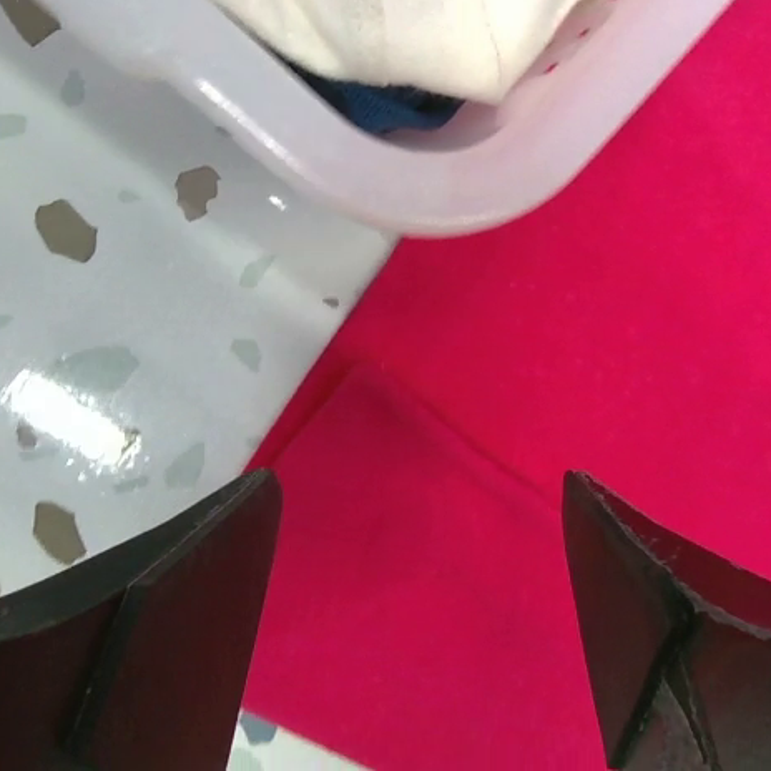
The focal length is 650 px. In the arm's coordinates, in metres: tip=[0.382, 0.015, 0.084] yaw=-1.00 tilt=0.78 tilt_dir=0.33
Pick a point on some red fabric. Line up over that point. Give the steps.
Red fabric: at (419, 642)
Spot straight below the gripper: (377, 431)
Error right in the picture ≈ 0.015 m
Error up in the picture ≈ -0.077 m
Picture right, in the arm's axes = (cos(yaw), sin(yaw)) = (cos(-1.00), sin(-1.00)) = (0.540, -0.841)
Picture up, in the arm's axes = (-sin(yaw), cos(yaw)) = (0.841, 0.540)
Move = error right × picture right + error up × picture up = 0.015 × (0.540, -0.841) + (-0.077) × (0.841, 0.540) = (-0.057, -0.054) m
Goal = tip + move = (0.382, 0.015) + (-0.057, -0.054) = (0.325, -0.039) m
Distance to move = √((-0.057)² + (-0.054)²) = 0.079 m
Lined up to begin with (within 0.02 m)? 0.079 ≥ 0.02, so no
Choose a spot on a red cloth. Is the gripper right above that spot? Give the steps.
Red cloth: at (726, 329)
Spot straight below the gripper: (377, 431)
Error right in the picture ≈ 0.133 m
Error up in the picture ≈ 0.035 m
Picture right, in the arm's axes = (cos(yaw), sin(yaw)) = (cos(-1.00), sin(-1.00)) = (0.540, -0.841)
Picture up, in the arm's axes = (-sin(yaw), cos(yaw)) = (0.841, 0.540)
Move = error right × picture right + error up × picture up = 0.133 × (0.540, -0.841) + 0.035 × (0.841, 0.540) = (0.101, -0.093) m
Goal = tip + move = (0.382, 0.015) + (0.101, -0.093) = (0.483, -0.078) m
Distance to move = √(0.101² + (-0.093)²) = 0.137 m
Lined up (within 0.02 m)? 0.137 ≥ 0.02, so no
